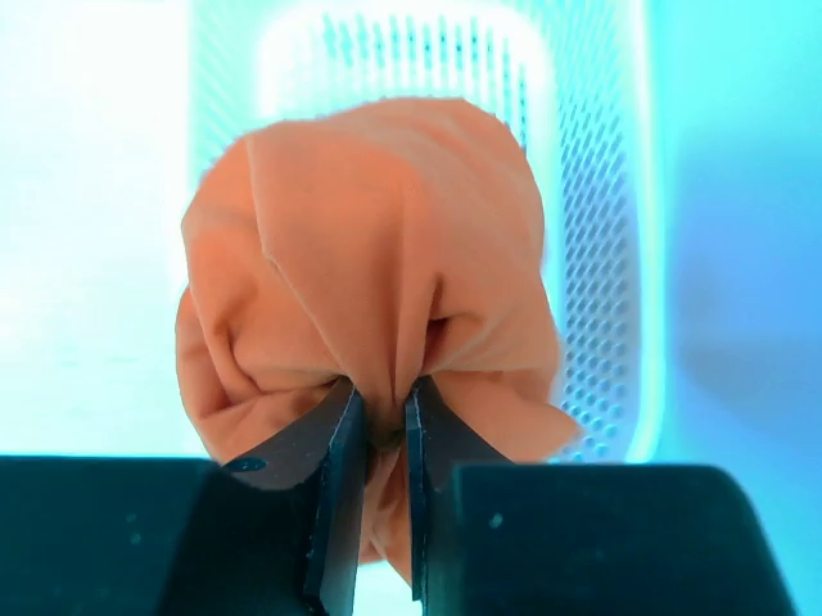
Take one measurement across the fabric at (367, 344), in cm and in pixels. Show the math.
Physical size ~ 10.8 cm
Endpoints: (177, 374), (551, 317)
Size in pixels = sqrt((551 - 177)**2 + (374 - 317)**2) = 378 px
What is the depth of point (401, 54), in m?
0.340
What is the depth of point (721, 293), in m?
0.232
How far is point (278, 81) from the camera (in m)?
0.333
